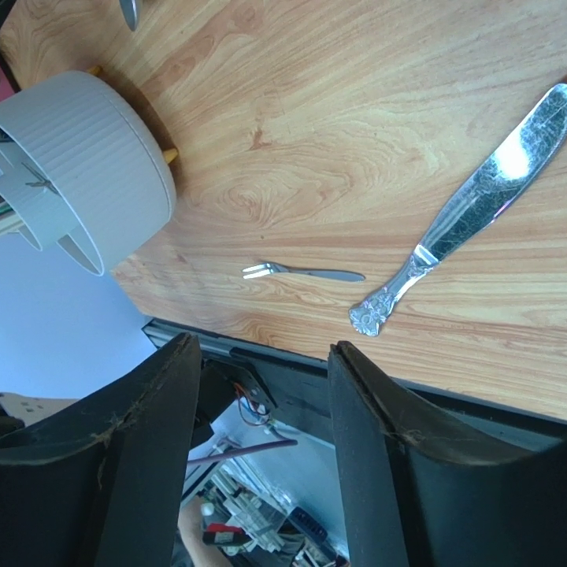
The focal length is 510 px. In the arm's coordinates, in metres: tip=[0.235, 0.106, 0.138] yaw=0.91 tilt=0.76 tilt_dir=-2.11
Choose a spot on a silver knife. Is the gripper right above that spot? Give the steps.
Silver knife: at (506, 174)
Spot straight below the gripper: (482, 131)
Gap right in the picture ~ 0.017 m
Gap up in the picture ~ -0.010 m
Picture right, in the arm's axes = (cos(yaw), sin(yaw)) = (cos(0.91), sin(0.91)) = (0.614, 0.790)
Picture up, in the arm's axes = (-sin(yaw), cos(yaw)) = (-0.790, 0.614)
Move = gap right * picture right + gap up * picture up = 0.017 * (0.614, 0.790) + (-0.010) * (-0.790, 0.614) = (0.018, 0.007) m
New position = tip + move = (0.235, 0.106) + (0.018, 0.007) = (0.253, 0.113) m
Distance to move = sqrt(0.018**2 + 0.007**2) = 0.019 m
Lined up (within 0.02 m)? 0.019 < 0.02, so yes
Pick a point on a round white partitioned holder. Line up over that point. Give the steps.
Round white partitioned holder: at (86, 146)
Spot straight below the gripper: (482, 131)
Gap right in the picture ~ -0.227 m
Gap up in the picture ~ -0.098 m
Picture right, in the arm's axes = (cos(yaw), sin(yaw)) = (cos(0.91), sin(0.91)) = (0.614, 0.790)
Picture up, in the arm's axes = (-sin(yaw), cos(yaw)) = (-0.790, 0.614)
Move = gap right * picture right + gap up * picture up = -0.227 * (0.614, 0.790) + (-0.098) * (-0.790, 0.614) = (-0.062, -0.240) m
New position = tip + move = (0.235, 0.106) + (-0.062, -0.240) = (0.173, -0.134) m
Distance to move = sqrt((-0.062)**2 + (-0.240)**2) = 0.248 m
Already lined up (within 0.02 m)? 0.248 >= 0.02, so no
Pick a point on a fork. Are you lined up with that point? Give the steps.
Fork: at (264, 268)
Spot straight below the gripper: (482, 131)
Gap right in the picture ~ -0.120 m
Gap up in the picture ~ -0.204 m
Picture right, in the arm's axes = (cos(yaw), sin(yaw)) = (cos(0.91), sin(0.91)) = (0.614, 0.790)
Picture up, in the arm's axes = (-sin(yaw), cos(yaw)) = (-0.790, 0.614)
Move = gap right * picture right + gap up * picture up = -0.120 * (0.614, 0.790) + (-0.204) * (-0.790, 0.614) = (0.087, -0.220) m
New position = tip + move = (0.235, 0.106) + (0.087, -0.220) = (0.322, -0.114) m
Distance to move = sqrt(0.087**2 + (-0.220)**2) = 0.237 m
Lined up (within 0.02 m)? 0.237 >= 0.02, so no
